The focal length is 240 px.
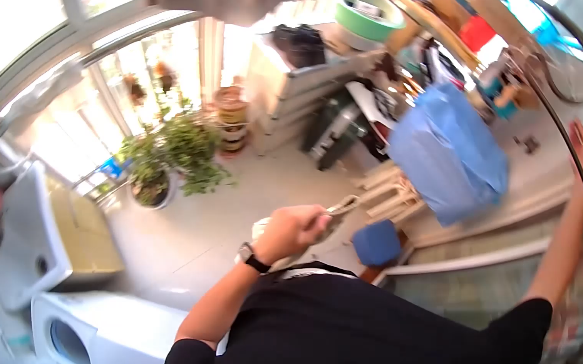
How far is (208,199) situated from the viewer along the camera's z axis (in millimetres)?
1515

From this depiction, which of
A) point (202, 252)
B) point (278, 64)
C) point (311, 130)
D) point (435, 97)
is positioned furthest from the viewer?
point (311, 130)

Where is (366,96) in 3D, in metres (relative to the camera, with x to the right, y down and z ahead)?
(0.420, -0.475, 1.224)

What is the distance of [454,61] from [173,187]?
7.153 ft

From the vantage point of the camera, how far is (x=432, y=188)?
1081 mm

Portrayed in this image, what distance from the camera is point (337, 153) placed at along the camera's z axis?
63.21 inches

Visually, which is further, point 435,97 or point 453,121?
point 435,97

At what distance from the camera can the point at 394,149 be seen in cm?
126.1

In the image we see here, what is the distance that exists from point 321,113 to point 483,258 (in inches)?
55.69

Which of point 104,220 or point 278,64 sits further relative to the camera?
point 104,220

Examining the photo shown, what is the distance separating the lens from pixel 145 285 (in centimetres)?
117.3

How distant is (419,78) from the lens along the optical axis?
1.322 m

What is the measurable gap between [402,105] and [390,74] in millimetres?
252

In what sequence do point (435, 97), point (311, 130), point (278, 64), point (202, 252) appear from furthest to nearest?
point (311, 130), point (202, 252), point (435, 97), point (278, 64)

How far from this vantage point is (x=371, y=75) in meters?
1.571

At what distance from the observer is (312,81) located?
3.606ft

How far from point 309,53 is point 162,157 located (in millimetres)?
906

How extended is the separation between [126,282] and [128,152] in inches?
30.11

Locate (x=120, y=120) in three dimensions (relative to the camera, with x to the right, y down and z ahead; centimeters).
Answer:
(-87.9, -30.6, 95.2)

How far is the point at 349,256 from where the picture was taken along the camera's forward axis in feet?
5.342

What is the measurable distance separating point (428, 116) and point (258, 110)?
904 millimetres

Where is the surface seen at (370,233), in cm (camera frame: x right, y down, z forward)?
(49.8, 32.9, 141.6)
